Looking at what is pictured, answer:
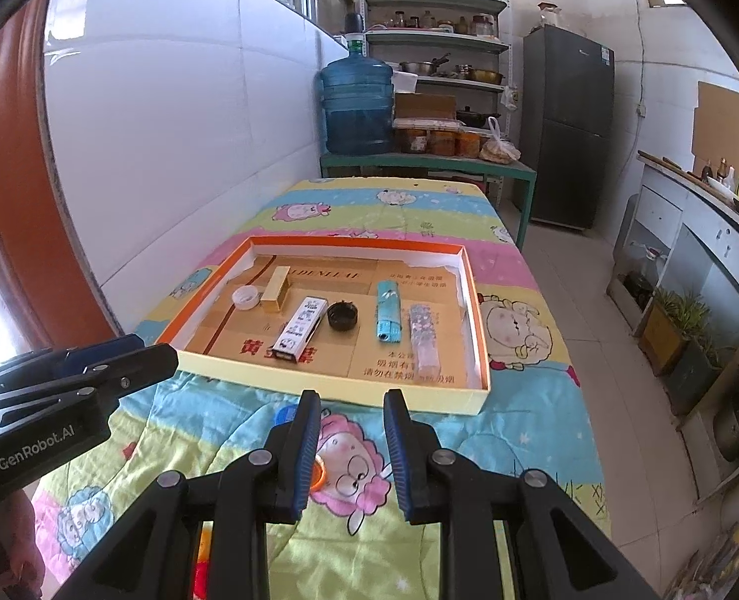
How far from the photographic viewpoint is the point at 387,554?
0.14 metres

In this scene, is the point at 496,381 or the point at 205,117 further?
the point at 205,117

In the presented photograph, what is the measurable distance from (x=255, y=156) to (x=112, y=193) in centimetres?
39.5

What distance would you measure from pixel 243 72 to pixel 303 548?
29.46 inches

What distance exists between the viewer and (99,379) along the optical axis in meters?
0.08

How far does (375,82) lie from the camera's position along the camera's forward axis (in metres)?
0.90

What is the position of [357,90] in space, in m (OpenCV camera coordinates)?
(-0.033, -0.764, 0.918)

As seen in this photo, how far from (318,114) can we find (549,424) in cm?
115.5

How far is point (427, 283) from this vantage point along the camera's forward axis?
0.36 m

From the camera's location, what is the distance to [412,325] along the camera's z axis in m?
0.28

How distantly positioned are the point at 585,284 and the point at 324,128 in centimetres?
145.0

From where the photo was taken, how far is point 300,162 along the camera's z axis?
85.6cm

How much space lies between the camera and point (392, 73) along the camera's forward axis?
0.90 meters

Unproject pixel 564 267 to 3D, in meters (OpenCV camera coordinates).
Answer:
(1.087, -0.200, 1.450)

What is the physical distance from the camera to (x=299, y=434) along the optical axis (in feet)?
0.28

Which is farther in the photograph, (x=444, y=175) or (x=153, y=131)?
(x=444, y=175)

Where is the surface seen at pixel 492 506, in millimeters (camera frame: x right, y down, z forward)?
(33, 53, 61)

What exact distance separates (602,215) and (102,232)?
2.65 meters

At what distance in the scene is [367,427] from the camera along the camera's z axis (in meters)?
0.21

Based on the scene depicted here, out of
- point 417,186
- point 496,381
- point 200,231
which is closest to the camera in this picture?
point 496,381

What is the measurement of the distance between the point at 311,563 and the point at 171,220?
44.4 centimetres

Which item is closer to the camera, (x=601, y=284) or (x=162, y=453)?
(x=162, y=453)

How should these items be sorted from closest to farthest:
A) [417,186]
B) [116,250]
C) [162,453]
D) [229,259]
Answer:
[162,453] → [116,250] → [229,259] → [417,186]
